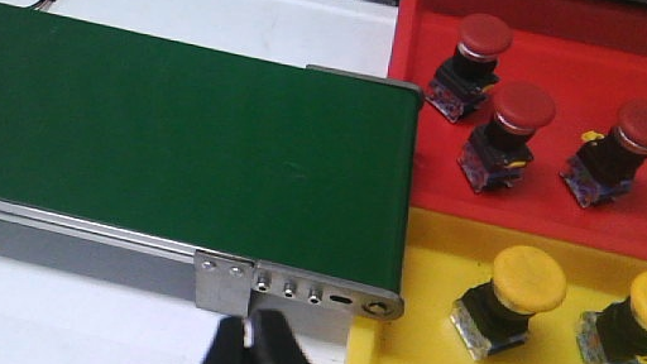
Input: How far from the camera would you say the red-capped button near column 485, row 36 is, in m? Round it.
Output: 0.43 m
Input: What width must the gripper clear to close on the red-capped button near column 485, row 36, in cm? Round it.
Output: 3 cm
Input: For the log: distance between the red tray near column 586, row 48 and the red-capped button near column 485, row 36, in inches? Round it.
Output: 7 in
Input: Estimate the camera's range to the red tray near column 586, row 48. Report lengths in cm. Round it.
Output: 54 cm
